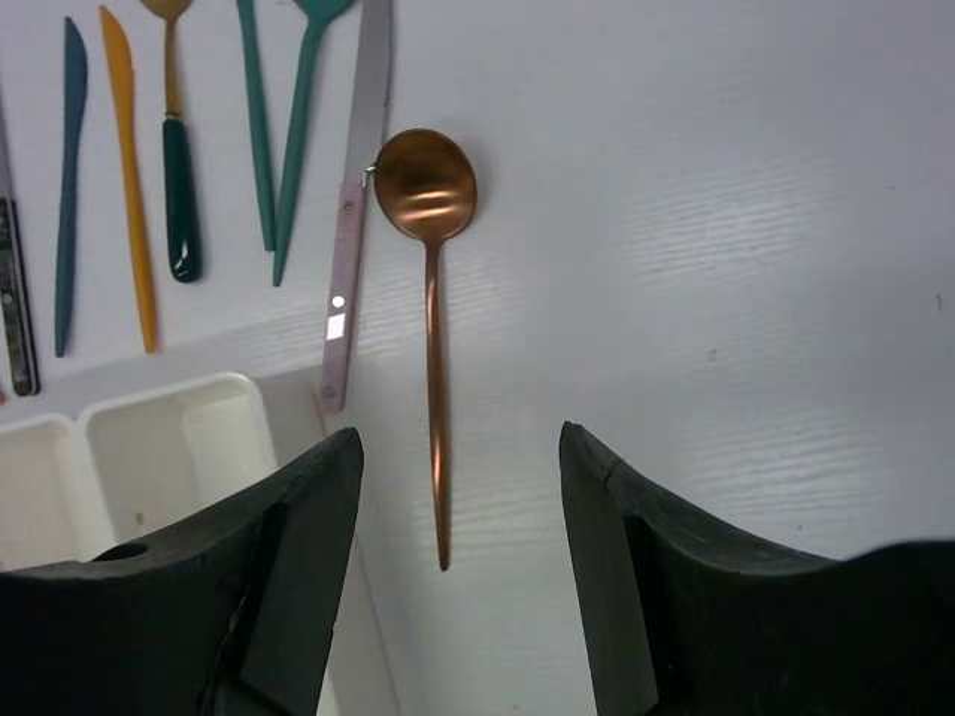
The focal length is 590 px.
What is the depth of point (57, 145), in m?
0.329
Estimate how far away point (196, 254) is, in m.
0.312
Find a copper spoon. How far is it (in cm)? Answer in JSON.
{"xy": [426, 185], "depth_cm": 26.8}
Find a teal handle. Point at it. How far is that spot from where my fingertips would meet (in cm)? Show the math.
Where the fingertips would meet: at (459, 438), depth ≈ 14.9 cm
Teal handle: at (181, 190), depth ≈ 30.7 cm
Forward = object depth - fingertip depth = 30.7 - 14.9 = 15.8 cm
Right of the fingertips ≈ -15.2 cm
Down from the fingertips ≈ -11.0 cm
Straight-line distance = √(forward² + right² + down²) = √(15.8² + (-15.2)² + (-11.0)²) = 24.5 cm
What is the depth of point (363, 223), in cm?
29.4
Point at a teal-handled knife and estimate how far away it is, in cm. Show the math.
Location: (75, 51)
Edge pixels: (65, 354), (77, 29)
Apparent size = √((77 - 65)² + (354 - 29)²) = 325 px
Real size ≈ 18.0 cm
Distance from the camera = focal length × real size / apparent size = 590 × 18.0 / 325 = 32.7 cm
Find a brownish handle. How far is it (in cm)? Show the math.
Location: (433, 269)
Edge pixels: (431, 245), (444, 570)
Apparent size = √((444 - 431)² + (570 - 245)²) = 325 px
Real size ≈ 16.3 cm
Distance from the camera = focal length × real size / apparent size = 590 × 16.3 / 325 = 29.6 cm
